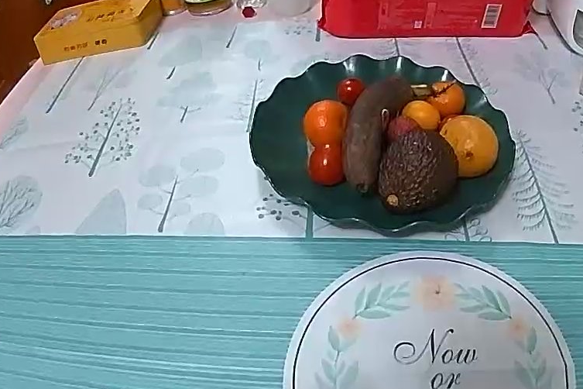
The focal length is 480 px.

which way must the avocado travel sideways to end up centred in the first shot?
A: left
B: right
A
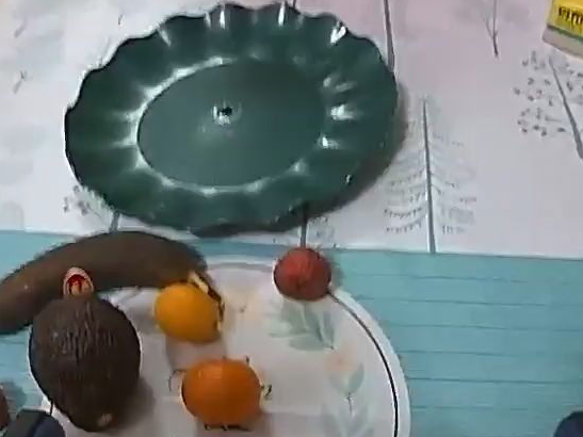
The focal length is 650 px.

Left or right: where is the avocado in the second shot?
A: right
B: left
B
